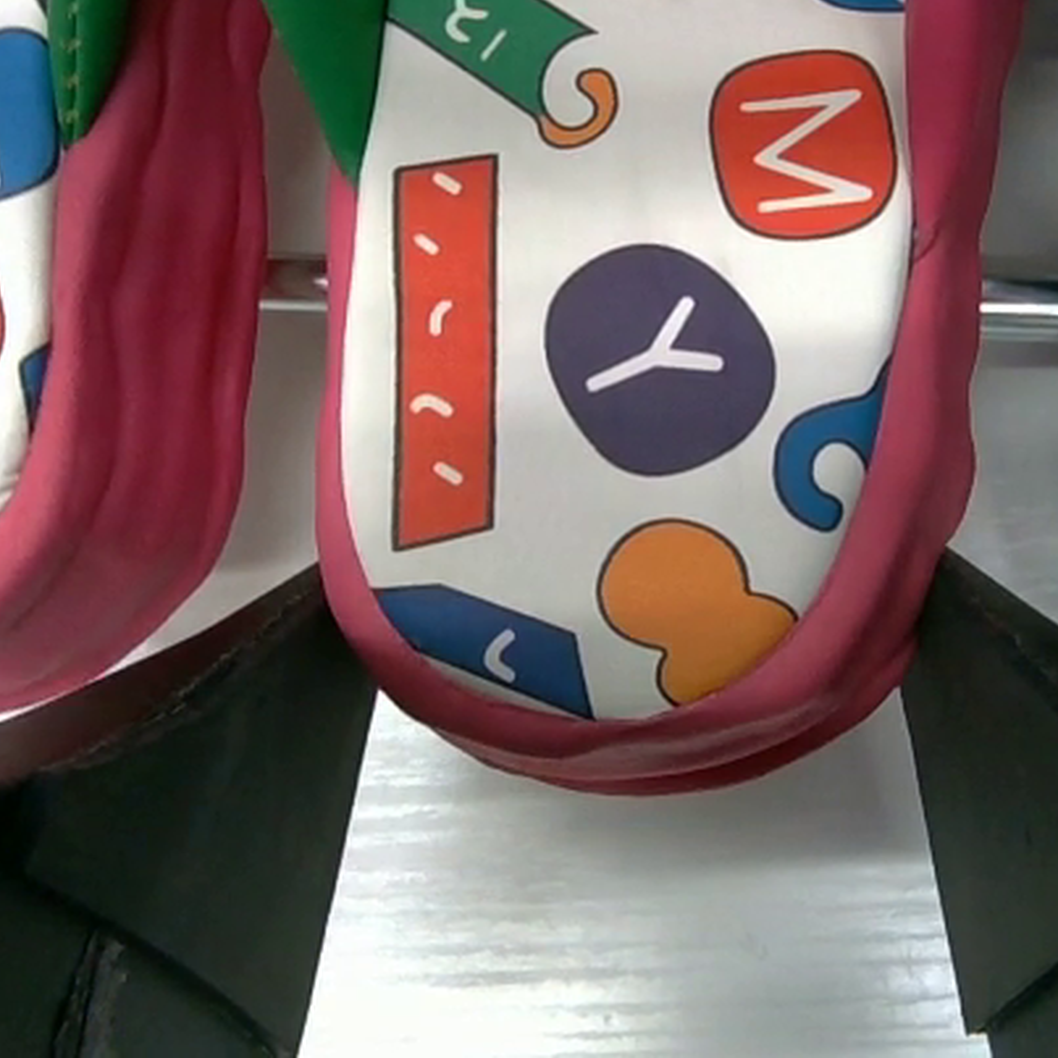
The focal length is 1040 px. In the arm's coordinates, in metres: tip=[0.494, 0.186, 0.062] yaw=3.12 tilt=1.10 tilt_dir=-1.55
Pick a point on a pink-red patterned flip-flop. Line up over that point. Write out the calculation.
Pink-red patterned flip-flop: pixel (647, 326)
Spot straight below the gripper: (640, 569)
Offset right in the picture: about 0.006 m
Offset up in the picture: about 0.022 m
Picture right, in the arm's axes = (cos(yaw), sin(yaw)) = (cos(3.12), sin(3.12)) = (-1.000, 0.022)
Picture up, in the arm's axes = (-sin(yaw), cos(yaw)) = (-0.022, -1.000)
Move = offset right * picture right + offset up * picture up = 0.006 * (-1.000, 0.022) + 0.022 * (-0.022, -1.000) = (-0.006, -0.022) m
Target = tip + move = (0.494, 0.186) + (-0.006, -0.022) = (0.488, 0.164) m
Distance to move = sqrt((-0.006)^2 + (-0.022)^2) = 0.023 m
Lined up already (within 0.02 m)? 0.023 >= 0.02, so no
